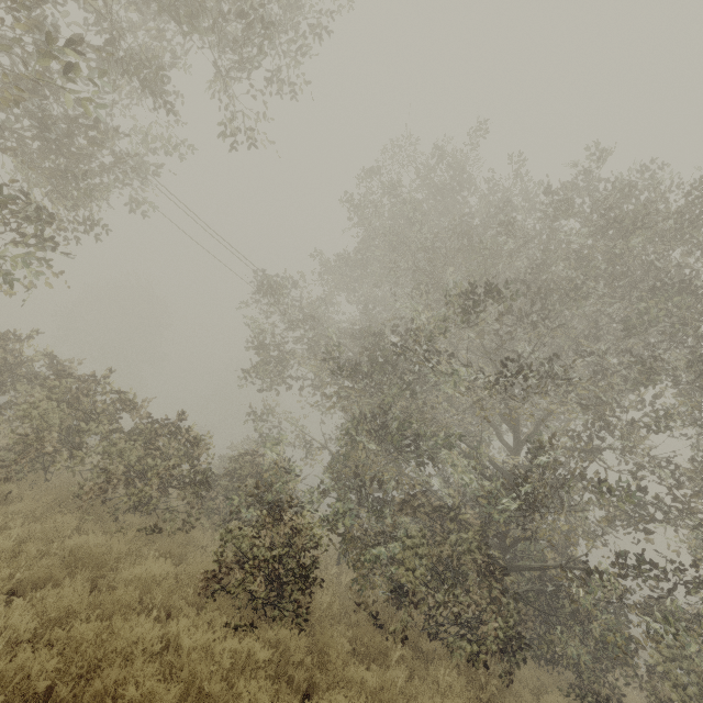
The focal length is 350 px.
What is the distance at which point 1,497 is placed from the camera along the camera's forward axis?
762 cm

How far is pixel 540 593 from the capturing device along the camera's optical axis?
9.47 meters

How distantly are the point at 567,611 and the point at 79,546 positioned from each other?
11201 millimetres

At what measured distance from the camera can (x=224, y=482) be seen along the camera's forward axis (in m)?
11.3

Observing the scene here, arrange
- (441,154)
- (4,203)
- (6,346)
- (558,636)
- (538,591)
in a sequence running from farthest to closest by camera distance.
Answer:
(441,154) → (6,346) → (538,591) → (558,636) → (4,203)

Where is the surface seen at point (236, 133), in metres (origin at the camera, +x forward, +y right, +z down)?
(7.32, -2.39, -4.54)

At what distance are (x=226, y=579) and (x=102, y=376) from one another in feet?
20.5

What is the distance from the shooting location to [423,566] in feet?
24.7

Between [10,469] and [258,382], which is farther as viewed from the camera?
[258,382]

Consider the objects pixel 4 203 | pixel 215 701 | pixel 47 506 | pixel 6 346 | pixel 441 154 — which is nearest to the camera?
pixel 215 701

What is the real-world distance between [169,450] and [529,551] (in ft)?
33.0

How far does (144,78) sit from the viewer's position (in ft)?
22.3

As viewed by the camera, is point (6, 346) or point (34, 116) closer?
point (34, 116)

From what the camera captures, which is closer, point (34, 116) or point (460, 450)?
point (34, 116)

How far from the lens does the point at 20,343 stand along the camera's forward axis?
1033 centimetres

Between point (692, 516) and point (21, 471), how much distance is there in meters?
15.9

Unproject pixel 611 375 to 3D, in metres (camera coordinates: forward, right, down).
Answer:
(8.07, 5.96, 0.54)

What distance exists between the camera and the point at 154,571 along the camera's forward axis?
241 inches

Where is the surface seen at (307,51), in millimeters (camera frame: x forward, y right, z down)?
(8234, -1042, -7038)

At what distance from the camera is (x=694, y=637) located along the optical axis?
610cm

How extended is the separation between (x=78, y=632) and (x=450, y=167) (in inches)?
568
